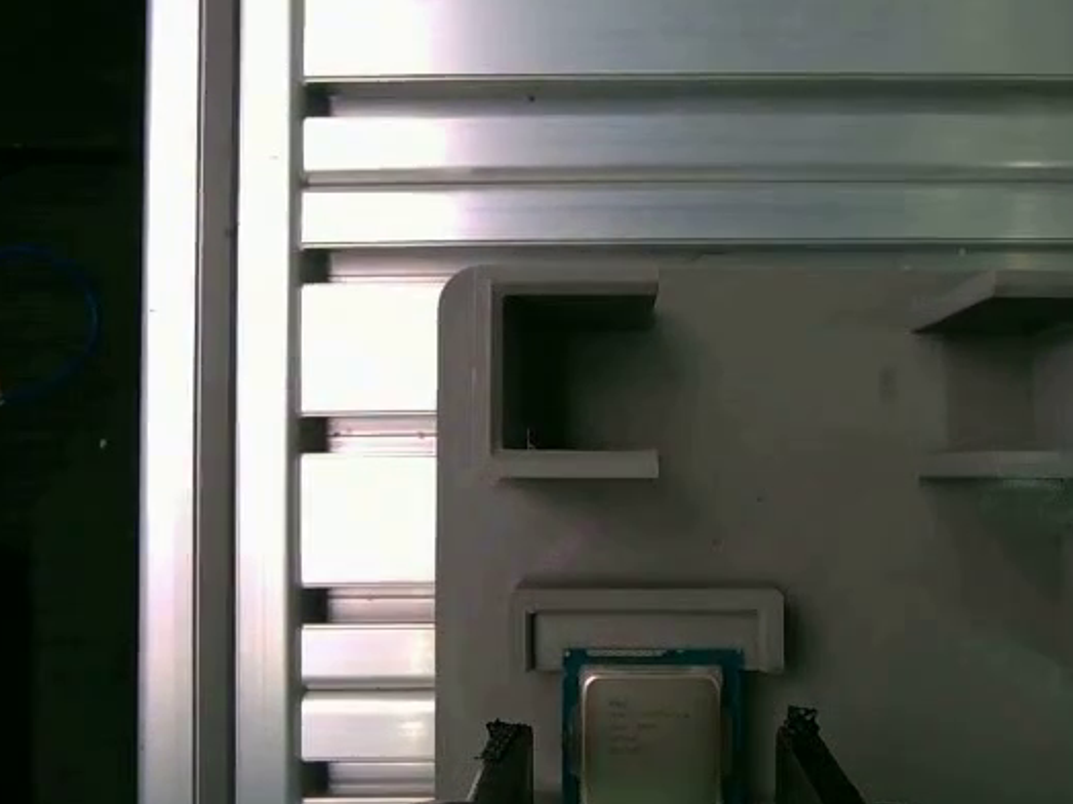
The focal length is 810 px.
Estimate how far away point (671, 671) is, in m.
0.17
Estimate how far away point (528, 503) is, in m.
0.18
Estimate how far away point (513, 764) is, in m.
0.13
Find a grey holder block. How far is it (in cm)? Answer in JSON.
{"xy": [1057, 362], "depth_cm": 17.2}
